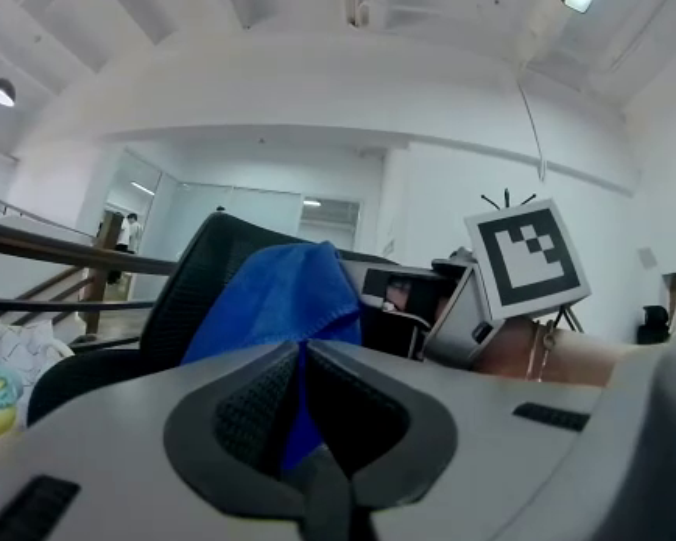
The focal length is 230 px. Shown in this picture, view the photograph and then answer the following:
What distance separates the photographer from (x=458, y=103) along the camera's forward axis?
1428 mm

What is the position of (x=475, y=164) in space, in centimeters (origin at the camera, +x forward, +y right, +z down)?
(143.9, 97.6, -68.8)

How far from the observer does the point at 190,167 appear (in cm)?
338.6

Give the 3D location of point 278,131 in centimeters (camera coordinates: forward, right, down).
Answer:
(158.6, -44.8, -107.9)

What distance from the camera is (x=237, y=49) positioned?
157.8 cm

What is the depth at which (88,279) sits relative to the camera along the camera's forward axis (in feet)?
4.858

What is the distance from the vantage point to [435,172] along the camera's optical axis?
57.35 inches

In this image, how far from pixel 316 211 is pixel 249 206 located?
1.111 meters

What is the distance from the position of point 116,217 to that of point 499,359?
8.877 feet

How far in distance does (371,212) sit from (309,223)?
43.58 inches

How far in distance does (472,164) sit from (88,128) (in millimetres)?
4277

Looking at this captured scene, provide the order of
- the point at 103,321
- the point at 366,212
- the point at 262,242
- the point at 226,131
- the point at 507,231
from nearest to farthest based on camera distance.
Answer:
the point at 507,231 < the point at 262,242 < the point at 226,131 < the point at 103,321 < the point at 366,212

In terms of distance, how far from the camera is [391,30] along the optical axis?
4.931ft

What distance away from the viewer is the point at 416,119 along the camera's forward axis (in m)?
1.435

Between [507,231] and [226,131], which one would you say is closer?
[507,231]

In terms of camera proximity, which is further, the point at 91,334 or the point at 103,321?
the point at 103,321

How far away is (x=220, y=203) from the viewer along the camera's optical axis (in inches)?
138.32

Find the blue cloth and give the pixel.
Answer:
(271, 292)
